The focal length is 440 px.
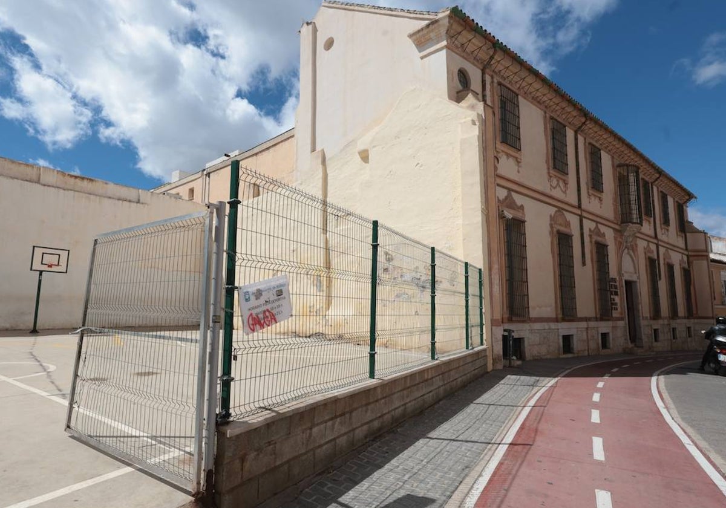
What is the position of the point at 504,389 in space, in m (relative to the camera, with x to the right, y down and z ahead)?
(2.78, 2.66, 8.62)

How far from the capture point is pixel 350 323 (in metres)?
5.54

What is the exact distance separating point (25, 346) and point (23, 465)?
965 cm

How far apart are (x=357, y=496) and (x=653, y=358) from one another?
18.0 meters

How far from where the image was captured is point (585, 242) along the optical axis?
17500 millimetres

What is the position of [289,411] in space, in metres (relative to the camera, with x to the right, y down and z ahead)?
(-0.63, 1.35, 3.78)

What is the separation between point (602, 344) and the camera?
17859 mm

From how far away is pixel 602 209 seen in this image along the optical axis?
19.2 metres

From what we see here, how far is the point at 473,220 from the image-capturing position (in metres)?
11.1

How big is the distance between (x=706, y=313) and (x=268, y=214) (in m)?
32.1

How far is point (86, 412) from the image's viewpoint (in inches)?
197

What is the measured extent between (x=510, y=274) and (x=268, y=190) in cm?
1114

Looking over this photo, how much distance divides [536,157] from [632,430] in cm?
1137

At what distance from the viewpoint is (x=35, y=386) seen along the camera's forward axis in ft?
21.4

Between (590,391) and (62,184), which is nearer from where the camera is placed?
(590,391)

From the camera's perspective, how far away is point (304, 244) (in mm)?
4730

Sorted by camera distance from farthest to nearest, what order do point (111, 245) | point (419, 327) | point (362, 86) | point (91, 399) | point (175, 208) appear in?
point (175, 208), point (362, 86), point (419, 327), point (91, 399), point (111, 245)

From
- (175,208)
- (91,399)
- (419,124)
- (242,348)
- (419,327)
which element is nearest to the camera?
(242,348)

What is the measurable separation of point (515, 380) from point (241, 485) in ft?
25.5

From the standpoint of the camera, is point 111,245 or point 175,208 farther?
point 175,208

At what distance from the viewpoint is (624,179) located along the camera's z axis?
20906 mm

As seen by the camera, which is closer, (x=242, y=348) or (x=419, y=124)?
(x=242, y=348)

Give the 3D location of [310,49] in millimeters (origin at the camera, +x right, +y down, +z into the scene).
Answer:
(-2064, -7961, 17156)
